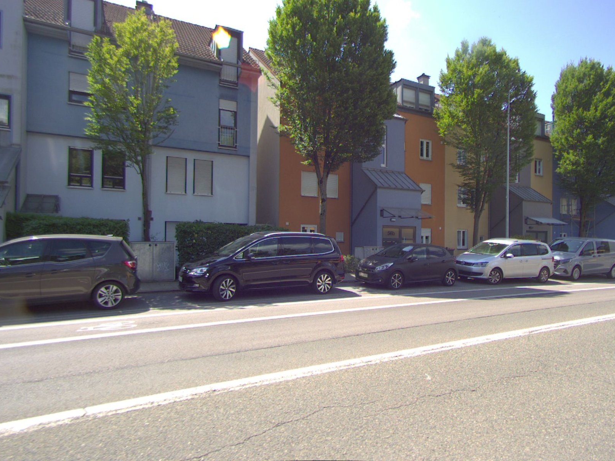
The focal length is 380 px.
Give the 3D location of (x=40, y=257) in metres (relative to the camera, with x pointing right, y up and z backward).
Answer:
(-5.58, -0.54, -8.19)

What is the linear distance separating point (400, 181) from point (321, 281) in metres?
10.6

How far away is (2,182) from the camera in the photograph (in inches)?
465

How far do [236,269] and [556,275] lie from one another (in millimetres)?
15323

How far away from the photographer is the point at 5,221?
1213cm

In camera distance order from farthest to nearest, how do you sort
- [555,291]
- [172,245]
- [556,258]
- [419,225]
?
[419,225]
[556,258]
[172,245]
[555,291]

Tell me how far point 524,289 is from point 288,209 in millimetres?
11662

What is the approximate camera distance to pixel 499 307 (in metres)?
7.83

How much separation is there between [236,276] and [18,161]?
974 centimetres

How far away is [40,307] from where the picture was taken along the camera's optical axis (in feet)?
27.9

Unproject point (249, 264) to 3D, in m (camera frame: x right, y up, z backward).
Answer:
(-1.51, -0.84, -9.97)

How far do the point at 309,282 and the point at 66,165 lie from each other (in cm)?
1086

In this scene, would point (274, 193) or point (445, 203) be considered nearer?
point (274, 193)

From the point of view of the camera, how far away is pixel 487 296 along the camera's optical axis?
976 cm

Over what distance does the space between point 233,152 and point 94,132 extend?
6.27 m

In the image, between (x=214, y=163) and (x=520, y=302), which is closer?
(x=520, y=302)

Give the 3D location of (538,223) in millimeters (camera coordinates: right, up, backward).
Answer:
(15374, 420, -24459)

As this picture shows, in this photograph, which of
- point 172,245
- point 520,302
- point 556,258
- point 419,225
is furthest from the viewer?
point 419,225

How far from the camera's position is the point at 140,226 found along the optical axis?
16.1 meters

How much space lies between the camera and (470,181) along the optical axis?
21.9 meters

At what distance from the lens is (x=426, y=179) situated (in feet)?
77.5

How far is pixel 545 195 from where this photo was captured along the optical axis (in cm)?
2871

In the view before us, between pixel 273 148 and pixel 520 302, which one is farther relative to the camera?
pixel 273 148
